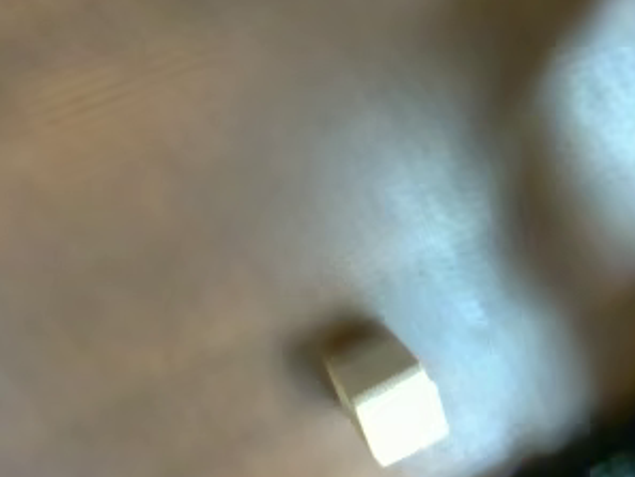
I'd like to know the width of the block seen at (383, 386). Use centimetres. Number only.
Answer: 3.2
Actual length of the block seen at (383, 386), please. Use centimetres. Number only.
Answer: 4.6
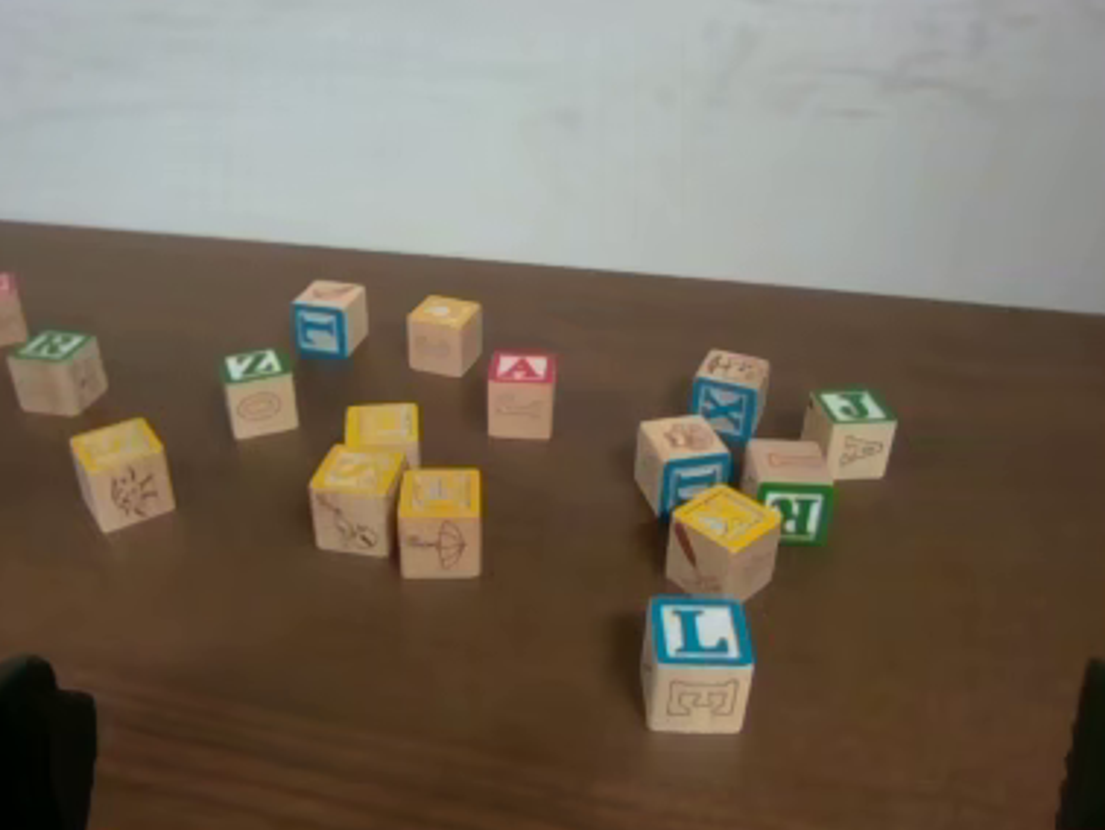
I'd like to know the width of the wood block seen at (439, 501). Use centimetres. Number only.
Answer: 3.0
